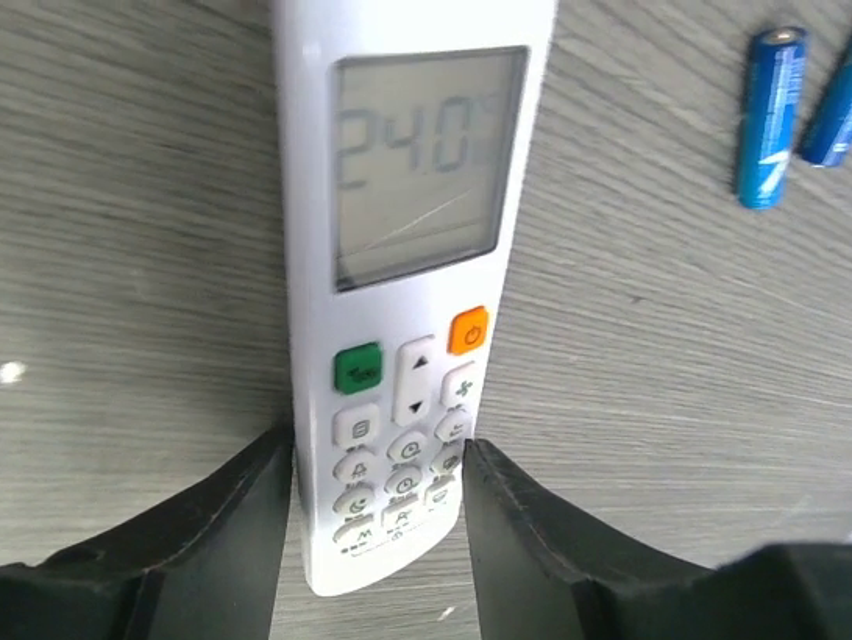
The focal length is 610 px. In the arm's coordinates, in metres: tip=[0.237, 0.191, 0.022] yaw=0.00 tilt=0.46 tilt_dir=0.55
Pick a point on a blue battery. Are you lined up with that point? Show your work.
Blue battery: pixel (777, 50)
Where the gripper would land: (374, 448)
Offset right in the picture ≈ 0.098 m
Offset up in the picture ≈ 0.081 m
Picture right, in the arm's axes = (cos(yaw), sin(yaw)) = (cos(0.00), sin(0.00)) = (1.000, 0.000)
Picture up, in the arm's axes = (-sin(yaw), cos(yaw)) = (0.000, 1.000)
Move = offset right × picture right + offset up × picture up = 0.098 × (1.000, 0.000) + 0.081 × (0.000, 1.000) = (0.098, 0.081) m
Target = tip + move = (0.237, 0.191) + (0.098, 0.081) = (0.335, 0.272) m
Distance to move = √(0.098² + 0.081²) = 0.127 m
Lined up (within 0.02 m)? 0.127 ≥ 0.02, so no
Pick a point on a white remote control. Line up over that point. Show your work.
White remote control: pixel (409, 97)
Where the gripper would land: (374, 448)
Offset right in the picture ≈ 0.000 m
Offset up in the picture ≈ 0.083 m
Picture right, in the arm's axes = (cos(yaw), sin(yaw)) = (cos(0.00), sin(0.00)) = (1.000, 0.000)
Picture up, in the arm's axes = (-sin(yaw), cos(yaw)) = (0.000, 1.000)
Move = offset right × picture right + offset up × picture up = 0.000 × (1.000, 0.000) + 0.083 × (0.000, 1.000) = (0.000, 0.083) m
Target = tip + move = (0.237, 0.191) + (0.000, 0.083) = (0.237, 0.274) m
Distance to move = √(0.000² + 0.083²) = 0.083 m
Lined up already (within 0.02 m)? 0.083 ≥ 0.02, so no
